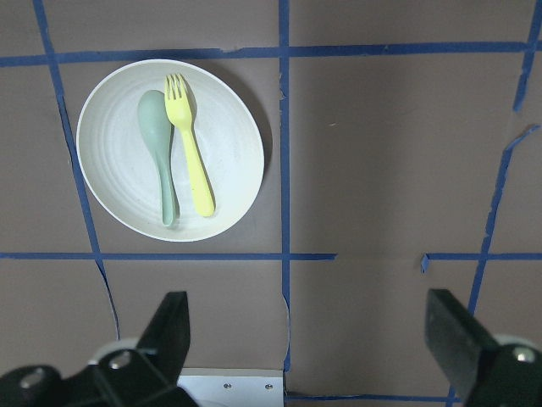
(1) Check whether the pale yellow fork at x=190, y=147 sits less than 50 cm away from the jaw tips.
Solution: yes
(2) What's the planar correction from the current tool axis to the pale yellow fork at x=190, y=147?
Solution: left: 11.2 cm; up: 4.0 cm
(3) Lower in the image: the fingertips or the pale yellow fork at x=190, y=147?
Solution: the fingertips
